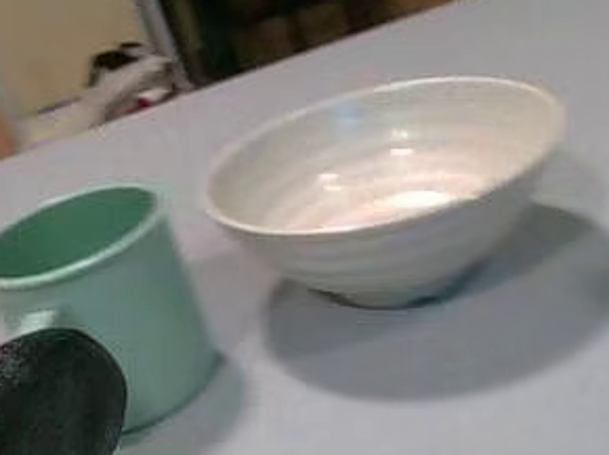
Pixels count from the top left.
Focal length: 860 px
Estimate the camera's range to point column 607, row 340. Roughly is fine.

Looks like 320 millimeters.

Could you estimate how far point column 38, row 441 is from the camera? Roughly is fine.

Maybe 76 millimeters.

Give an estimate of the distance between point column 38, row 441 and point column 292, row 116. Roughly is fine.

It comes to 365 millimeters.

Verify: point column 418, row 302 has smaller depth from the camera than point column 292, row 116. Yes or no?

Yes

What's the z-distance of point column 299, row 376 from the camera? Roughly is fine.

It's 348 millimeters away.

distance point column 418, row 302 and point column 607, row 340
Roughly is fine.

Around 84 millimeters.

